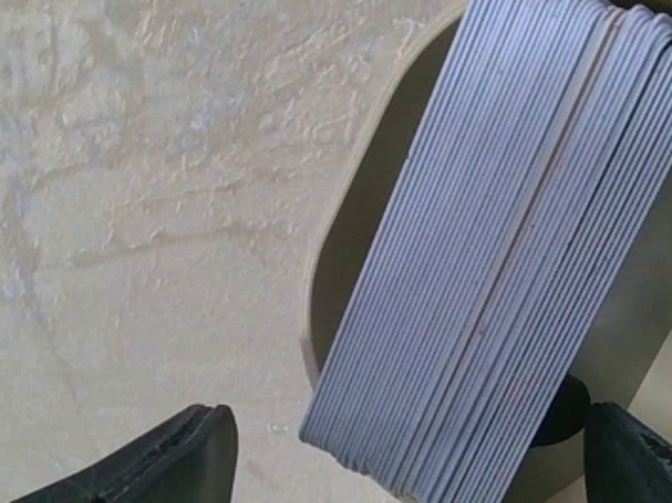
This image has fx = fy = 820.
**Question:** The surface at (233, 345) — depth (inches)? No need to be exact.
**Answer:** The depth is 9 inches.

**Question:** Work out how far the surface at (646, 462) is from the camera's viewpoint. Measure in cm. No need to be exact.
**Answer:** Around 10 centimetres.

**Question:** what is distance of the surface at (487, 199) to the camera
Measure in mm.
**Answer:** Approximately 120 millimetres.

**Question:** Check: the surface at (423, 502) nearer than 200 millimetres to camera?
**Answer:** yes

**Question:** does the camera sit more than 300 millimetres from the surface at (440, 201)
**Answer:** no

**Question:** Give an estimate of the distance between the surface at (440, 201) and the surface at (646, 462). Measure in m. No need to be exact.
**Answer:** Close to 0.05 metres.

